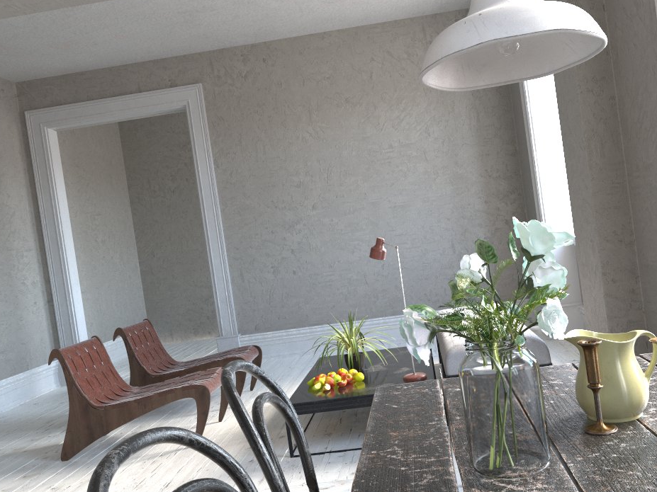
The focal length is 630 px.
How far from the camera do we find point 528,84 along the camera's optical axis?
5.42m

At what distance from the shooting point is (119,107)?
6801 millimetres

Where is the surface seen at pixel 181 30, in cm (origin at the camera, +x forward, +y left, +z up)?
(600, 137, 202)

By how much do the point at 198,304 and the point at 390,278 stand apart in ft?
12.3

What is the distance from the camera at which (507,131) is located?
6294 mm

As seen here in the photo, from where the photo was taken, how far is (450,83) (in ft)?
4.69

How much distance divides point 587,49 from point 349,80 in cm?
537

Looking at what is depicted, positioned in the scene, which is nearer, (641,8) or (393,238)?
(641,8)

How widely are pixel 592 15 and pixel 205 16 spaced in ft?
11.8

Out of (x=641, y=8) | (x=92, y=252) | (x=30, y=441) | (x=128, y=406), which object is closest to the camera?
(x=641, y=8)

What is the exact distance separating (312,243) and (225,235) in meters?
0.93

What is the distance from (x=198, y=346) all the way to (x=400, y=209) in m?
3.63

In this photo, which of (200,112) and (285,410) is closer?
(285,410)

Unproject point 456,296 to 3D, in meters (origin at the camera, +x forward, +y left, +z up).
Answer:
(1.05, -0.22, -0.09)

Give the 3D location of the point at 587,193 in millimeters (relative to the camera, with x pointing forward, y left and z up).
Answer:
(3355, -1418, 287)

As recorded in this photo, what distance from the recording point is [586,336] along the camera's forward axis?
1166 millimetres

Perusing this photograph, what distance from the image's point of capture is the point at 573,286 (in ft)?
17.8

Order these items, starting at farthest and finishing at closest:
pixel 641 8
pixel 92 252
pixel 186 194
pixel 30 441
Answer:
1. pixel 186 194
2. pixel 92 252
3. pixel 30 441
4. pixel 641 8

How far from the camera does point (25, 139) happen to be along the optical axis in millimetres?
6976

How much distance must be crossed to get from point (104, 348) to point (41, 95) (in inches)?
145

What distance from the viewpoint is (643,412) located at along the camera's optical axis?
1.19 m

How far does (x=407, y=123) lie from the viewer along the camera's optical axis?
6429mm

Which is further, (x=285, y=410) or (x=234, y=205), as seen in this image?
(x=234, y=205)
